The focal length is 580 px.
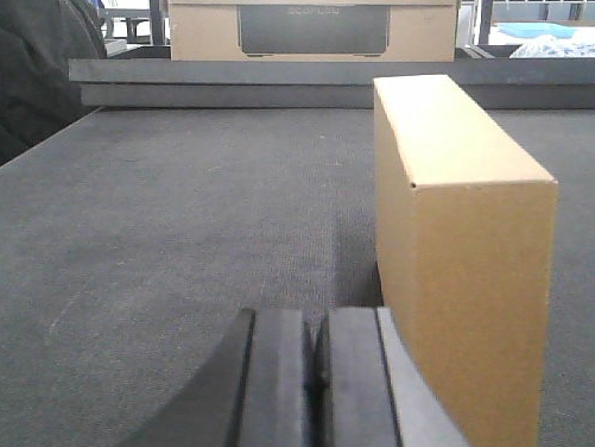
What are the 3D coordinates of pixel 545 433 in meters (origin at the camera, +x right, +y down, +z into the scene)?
(0.127, 0.107, 0.311)

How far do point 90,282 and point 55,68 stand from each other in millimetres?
718

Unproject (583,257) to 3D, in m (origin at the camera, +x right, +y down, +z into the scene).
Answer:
(0.232, 0.027, 0.481)

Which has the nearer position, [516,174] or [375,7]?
[516,174]

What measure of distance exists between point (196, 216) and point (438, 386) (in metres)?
0.347

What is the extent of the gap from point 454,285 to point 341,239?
0.913 ft

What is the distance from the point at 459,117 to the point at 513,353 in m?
0.125

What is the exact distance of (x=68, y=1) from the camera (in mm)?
1125

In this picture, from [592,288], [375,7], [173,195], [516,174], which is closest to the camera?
[516,174]

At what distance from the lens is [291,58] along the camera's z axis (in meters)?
0.935

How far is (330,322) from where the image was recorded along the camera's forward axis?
0.337 ft

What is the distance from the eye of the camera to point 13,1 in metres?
1.030

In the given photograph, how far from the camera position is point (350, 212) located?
567mm

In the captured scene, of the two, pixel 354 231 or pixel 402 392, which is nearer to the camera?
pixel 402 392

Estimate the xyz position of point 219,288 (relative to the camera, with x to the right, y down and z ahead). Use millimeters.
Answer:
(-58, 48, 441)

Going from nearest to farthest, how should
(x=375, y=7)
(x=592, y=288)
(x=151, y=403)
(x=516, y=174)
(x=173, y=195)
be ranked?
(x=516, y=174) → (x=151, y=403) → (x=592, y=288) → (x=173, y=195) → (x=375, y=7)

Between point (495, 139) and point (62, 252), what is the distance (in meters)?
0.378

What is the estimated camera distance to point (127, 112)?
951mm

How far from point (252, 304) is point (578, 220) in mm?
323

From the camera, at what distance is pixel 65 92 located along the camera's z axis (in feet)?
3.430

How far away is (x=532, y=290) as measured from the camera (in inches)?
9.26

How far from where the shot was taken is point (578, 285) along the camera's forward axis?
1.447 ft

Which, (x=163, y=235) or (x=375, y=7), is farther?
(x=375, y=7)
